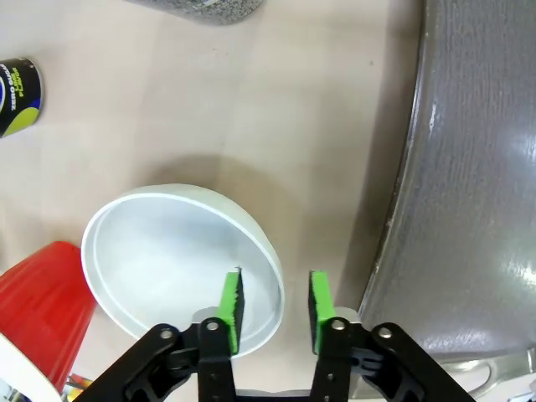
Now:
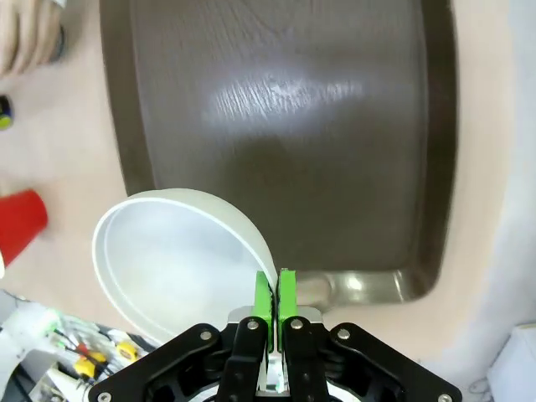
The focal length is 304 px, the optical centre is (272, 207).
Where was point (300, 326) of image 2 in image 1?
on the gripper
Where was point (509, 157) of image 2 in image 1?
out of view
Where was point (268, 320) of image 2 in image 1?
on the gripper
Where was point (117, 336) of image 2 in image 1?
hidden
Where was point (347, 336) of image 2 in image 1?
on the gripper
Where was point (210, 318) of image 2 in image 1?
out of view
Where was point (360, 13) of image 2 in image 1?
out of view
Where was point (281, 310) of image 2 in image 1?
on the gripper
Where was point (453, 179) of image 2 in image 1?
out of view
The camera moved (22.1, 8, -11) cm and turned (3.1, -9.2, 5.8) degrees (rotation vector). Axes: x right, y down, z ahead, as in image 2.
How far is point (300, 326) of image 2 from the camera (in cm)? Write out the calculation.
Same point in image 1: it moves with the camera, so can't triangulate
Depth by eye: about 10.0 cm
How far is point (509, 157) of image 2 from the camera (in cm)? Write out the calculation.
Same point in image 1: out of view, so can't triangulate
Depth by eye: about 21.0 cm
